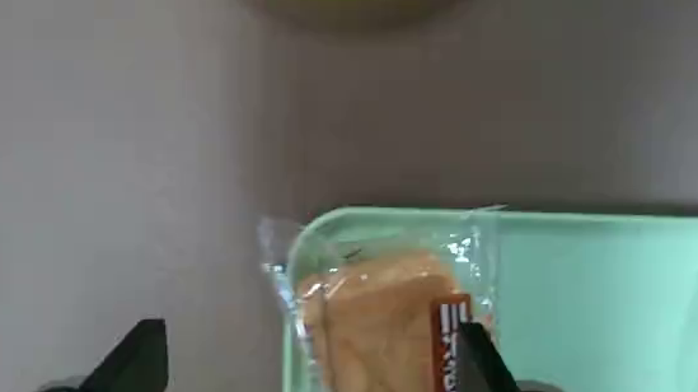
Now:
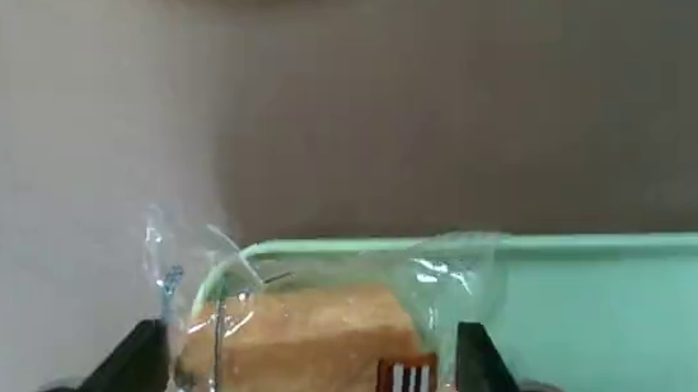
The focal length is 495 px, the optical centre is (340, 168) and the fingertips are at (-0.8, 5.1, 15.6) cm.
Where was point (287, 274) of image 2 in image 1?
[359, 250]
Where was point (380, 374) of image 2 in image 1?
[432, 311]
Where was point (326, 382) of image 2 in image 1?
[395, 319]
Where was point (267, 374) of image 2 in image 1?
[357, 318]
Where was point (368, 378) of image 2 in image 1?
[423, 314]
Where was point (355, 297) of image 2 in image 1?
[408, 260]
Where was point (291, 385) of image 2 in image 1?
[373, 322]
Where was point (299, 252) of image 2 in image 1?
[366, 221]
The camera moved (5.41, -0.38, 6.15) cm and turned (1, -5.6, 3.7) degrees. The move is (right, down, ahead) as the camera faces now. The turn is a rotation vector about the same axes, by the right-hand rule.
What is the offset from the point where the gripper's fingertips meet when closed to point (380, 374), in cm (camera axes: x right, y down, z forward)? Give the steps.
Same point in image 1: (432, 311)
Lens distortion: small
With the camera's turn undone = (432, 311) rotated by (-1, 5.6, -3.7) degrees = (493, 316)
Parallax in x = 493 - 380 = 113 px
Pixels from centre = 493 - 340 = 153 px
Depth = (focal length * move right - pixels from centre * move ahead) / parallax = (495 * 5.41 - 153 * 6.15) / 113 = (2677.95 - 940.95) / 113 = 1737 / 113 = 15.4 cm
Right of the camera = (x - centre x) * depth / focal length = (380 - 340) * 15.4 / 495 = 1.2 cm
Down from the camera = (y - centre y) * depth / focal length = (374 - 168) * 15.4 / 495 = 6.4 cm
From the fingertips = (right, down, depth) - fingertips = (1.2, 6.4, 15.4) - (-0.8, 5.1, 15.6) = (2.0, 1.3, -0.2) cm
If I closed now, would that point be between the fingertips? maybe
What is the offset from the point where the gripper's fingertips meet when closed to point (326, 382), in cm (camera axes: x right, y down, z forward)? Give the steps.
Same point in image 1: (395, 319)
Lens distortion: small
With the camera's turn undone = (395, 319) rotated by (-1, 5.6, -3.7) degrees = (455, 326)
Parallax in x = 455 - 326 = 129 px
Pixels from centre = 455 - 340 = 115 px
Depth = (focal length * move right - pixels from centre * move ahead) / parallax = (495 * 5.41 - 115 * 6.15) / 129 = (2677.95 - 707.25) / 129 = 1970.7 / 129 = 15.3 cm
Right of the camera = (x - centre x) * depth / focal length = (326 - 340) * 15.3 / 495 = -0.4 cm
Down from the camera = (y - centre y) * depth / focal length = (382 - 168) * 15.3 / 495 = 6.6 cm
From the fingertips = (right, down, depth) - fingertips = (-0.4, 6.6, 15.3) - (-0.8, 5.1, 15.6) = (0.4, 1.5, -0.3) cm
If I closed now, would that point be between the fingertips? maybe
